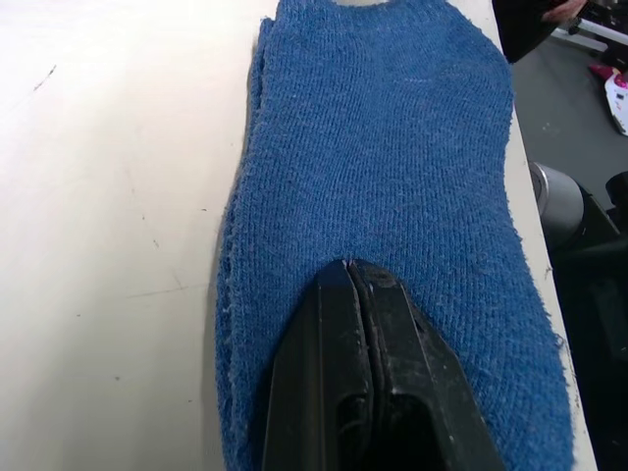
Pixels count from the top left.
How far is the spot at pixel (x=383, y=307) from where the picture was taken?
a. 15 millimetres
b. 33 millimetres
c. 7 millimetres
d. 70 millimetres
d. 70 millimetres
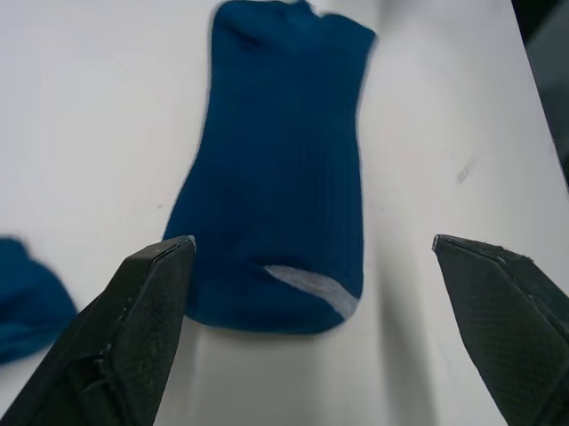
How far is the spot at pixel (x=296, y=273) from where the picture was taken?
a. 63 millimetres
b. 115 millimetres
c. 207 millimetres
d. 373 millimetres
b. 115 millimetres
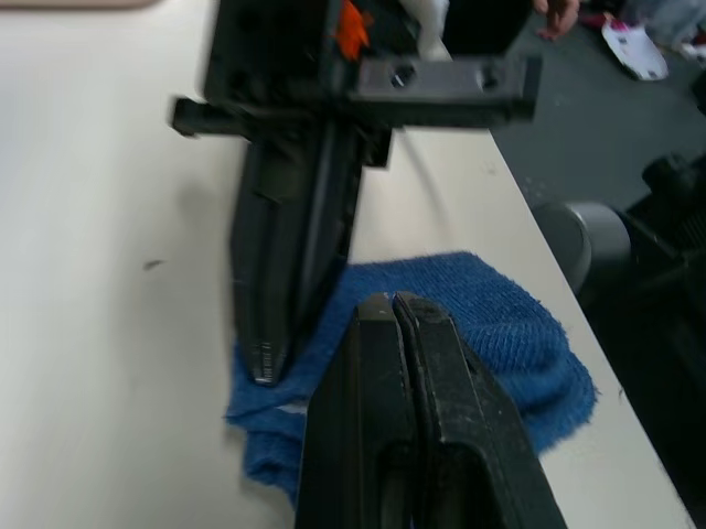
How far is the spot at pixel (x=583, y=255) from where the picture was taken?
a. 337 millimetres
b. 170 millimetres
a. 337 millimetres
